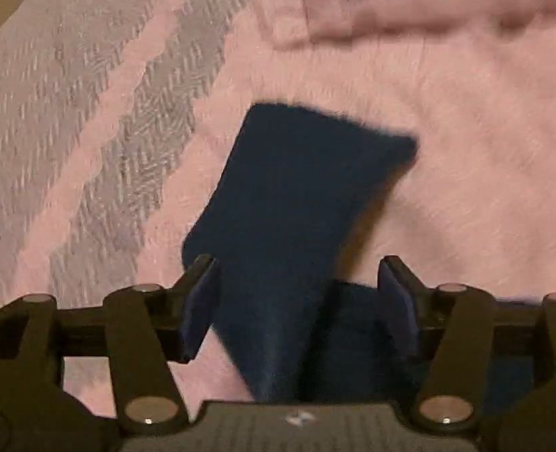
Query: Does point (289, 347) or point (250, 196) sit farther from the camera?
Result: Point (250, 196).
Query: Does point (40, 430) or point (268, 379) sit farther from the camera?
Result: Point (268, 379).
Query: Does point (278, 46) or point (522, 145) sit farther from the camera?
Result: Point (278, 46).
